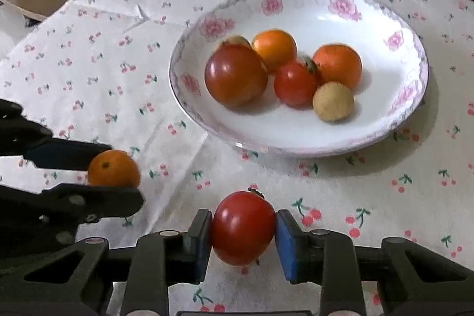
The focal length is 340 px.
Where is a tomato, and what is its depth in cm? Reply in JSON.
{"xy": [242, 228], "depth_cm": 13.4}
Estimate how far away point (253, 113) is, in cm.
23.7
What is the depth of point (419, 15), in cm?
30.0
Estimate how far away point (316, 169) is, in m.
0.210
